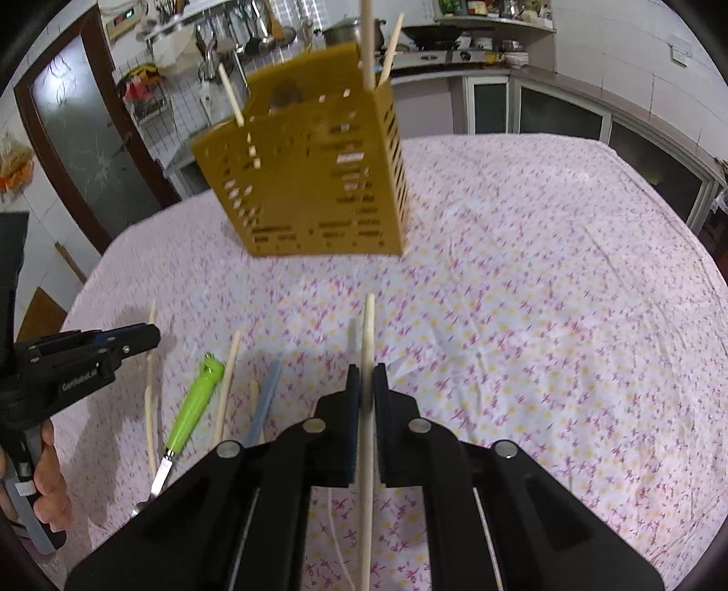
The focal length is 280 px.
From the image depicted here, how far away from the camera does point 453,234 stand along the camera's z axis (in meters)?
0.23

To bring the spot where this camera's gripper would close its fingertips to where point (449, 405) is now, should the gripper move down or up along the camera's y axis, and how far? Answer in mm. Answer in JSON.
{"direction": "down", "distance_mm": 23}

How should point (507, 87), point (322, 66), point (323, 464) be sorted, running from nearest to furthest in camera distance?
point (323, 464)
point (322, 66)
point (507, 87)

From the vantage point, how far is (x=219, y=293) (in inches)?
9.40

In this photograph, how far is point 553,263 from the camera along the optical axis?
7.27 inches

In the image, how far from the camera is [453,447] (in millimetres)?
65

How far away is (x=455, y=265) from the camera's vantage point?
205 mm

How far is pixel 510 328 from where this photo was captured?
0.535ft

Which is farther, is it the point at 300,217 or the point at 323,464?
the point at 300,217

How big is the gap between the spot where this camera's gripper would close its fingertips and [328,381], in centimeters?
4.9

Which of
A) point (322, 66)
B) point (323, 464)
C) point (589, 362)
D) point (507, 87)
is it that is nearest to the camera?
point (323, 464)

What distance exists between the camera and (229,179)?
0.19 m

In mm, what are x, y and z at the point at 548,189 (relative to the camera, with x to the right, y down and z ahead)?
(200, -119, 241)

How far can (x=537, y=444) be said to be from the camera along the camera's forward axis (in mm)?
116

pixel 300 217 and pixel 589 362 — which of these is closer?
pixel 589 362

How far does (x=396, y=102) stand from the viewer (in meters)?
0.91

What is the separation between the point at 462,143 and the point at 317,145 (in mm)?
267

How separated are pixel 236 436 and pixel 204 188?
3.241 feet

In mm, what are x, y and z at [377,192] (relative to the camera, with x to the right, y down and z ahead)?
(8, -73, 183)

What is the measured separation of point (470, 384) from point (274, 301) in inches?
6.22

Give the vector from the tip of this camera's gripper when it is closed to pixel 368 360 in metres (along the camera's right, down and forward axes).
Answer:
(0.001, -0.007, 0.003)

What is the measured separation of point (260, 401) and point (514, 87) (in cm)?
153.5

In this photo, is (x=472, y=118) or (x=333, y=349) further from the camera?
(x=472, y=118)

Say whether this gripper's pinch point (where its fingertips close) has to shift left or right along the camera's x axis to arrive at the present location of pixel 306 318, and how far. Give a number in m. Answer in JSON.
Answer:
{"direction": "left", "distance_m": 0.044}

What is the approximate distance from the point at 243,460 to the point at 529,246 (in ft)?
0.77

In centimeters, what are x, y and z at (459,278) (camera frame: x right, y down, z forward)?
(6.9, -1.5, 19.6)

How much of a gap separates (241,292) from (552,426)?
254 mm
